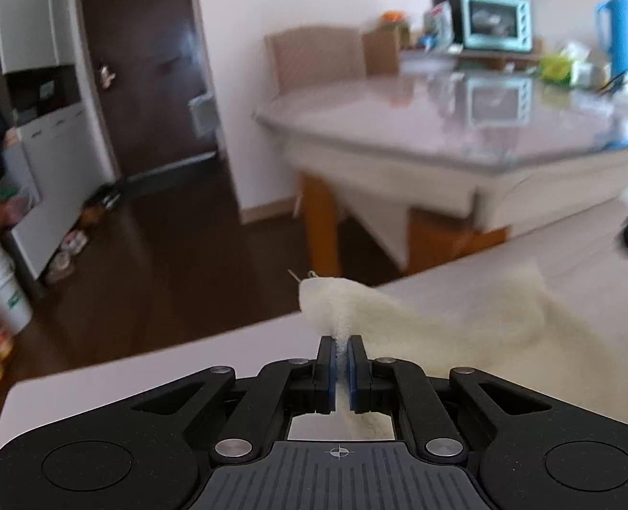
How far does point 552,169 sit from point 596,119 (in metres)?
0.307

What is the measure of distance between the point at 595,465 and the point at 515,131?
0.417 metres

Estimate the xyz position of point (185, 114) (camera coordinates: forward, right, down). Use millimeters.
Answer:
(2910, -1180, -1265)

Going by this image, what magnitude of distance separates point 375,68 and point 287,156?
1.212m

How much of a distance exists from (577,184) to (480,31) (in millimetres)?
1504

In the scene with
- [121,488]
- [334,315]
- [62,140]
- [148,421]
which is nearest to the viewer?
[121,488]

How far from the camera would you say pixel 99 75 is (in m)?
2.530

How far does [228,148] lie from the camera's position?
1.696 m

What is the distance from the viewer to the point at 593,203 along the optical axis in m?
0.341

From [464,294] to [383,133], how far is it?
0.668 feet

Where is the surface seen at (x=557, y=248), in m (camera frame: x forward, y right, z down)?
(0.311, 0.254, -0.008)

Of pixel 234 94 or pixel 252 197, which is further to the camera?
pixel 252 197

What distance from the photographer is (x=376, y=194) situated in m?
0.350

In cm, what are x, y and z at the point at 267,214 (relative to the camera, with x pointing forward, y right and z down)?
(192.2, -25.4, -21.9)

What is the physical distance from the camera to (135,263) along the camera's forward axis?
176.9cm

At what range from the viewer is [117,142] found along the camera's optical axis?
9.485ft

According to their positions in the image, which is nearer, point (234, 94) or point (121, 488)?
point (121, 488)

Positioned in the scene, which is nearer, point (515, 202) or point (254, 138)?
point (515, 202)

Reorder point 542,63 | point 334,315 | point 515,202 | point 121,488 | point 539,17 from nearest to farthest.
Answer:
point 121,488 → point 334,315 → point 515,202 → point 542,63 → point 539,17

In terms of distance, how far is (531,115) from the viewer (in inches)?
17.06

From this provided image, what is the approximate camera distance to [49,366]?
1176mm

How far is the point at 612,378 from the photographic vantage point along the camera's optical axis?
0.167 meters

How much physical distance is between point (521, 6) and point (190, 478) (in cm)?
203.6
